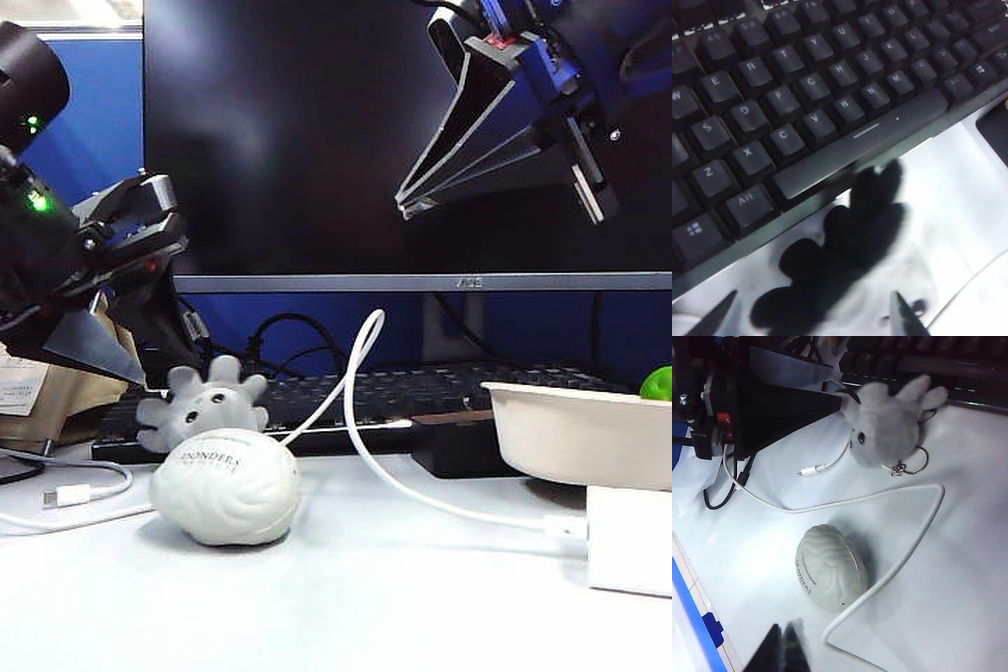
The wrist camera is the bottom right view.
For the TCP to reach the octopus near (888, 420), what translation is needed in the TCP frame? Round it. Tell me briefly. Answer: Move 6 centimeters to the right, 1 centimeter up and 18 centimeters forward.
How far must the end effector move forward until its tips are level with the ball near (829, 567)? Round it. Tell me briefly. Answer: I'd say 12 centimeters.
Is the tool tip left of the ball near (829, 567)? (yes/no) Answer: Yes
